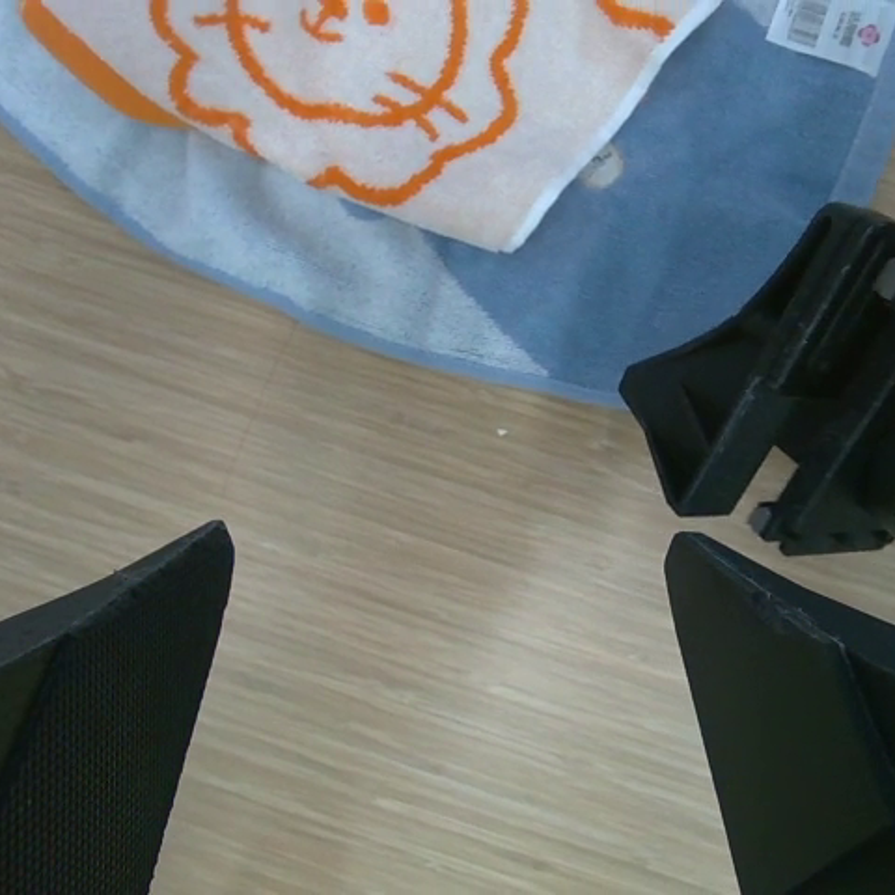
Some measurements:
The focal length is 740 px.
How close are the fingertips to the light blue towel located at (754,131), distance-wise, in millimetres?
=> around 255 mm
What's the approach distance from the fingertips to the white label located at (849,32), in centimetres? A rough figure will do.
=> around 25 cm
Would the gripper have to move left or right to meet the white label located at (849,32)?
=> right
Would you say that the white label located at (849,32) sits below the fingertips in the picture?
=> no
